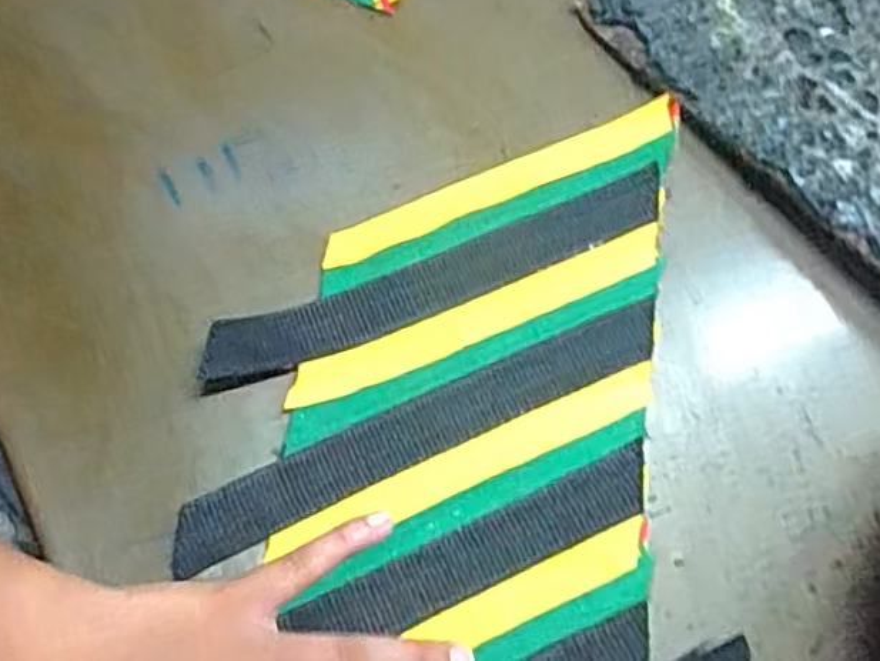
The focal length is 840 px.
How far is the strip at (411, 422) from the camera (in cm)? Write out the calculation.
Edge pixels: (174, 548), (651, 318)
True size ≈ 21.0 cm
Apparent size = √((651 - 174)² + (548 - 318)²) = 530 px
Depth = focal length × true size / apparent size = 840 × 21.0 / 530 = 33.3 cm
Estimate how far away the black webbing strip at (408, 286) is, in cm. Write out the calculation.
Edge pixels: (197, 367), (655, 200)
True size ≈ 20.1 cm
Apparent size = √((655 - 197)² + (367 - 200)²) = 487 px
Depth = focal length × true size / apparent size = 840 × 20.1 / 487 = 34.7 cm
